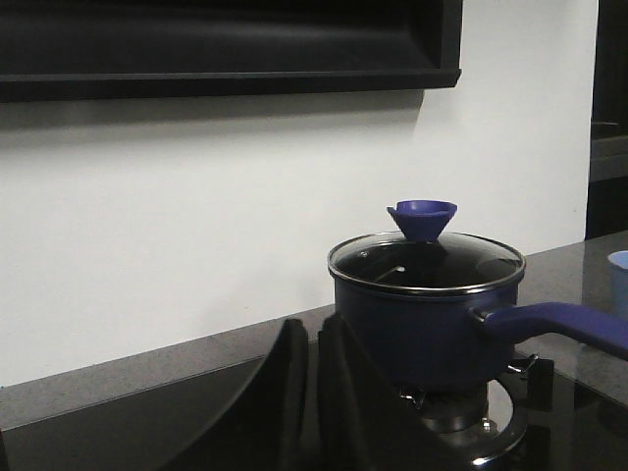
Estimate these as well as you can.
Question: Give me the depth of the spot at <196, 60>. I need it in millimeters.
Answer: 522 mm.

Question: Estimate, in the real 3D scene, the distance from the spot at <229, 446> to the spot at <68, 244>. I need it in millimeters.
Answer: 536 mm.

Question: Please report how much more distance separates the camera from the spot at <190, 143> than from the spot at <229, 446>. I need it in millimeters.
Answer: 509 mm.

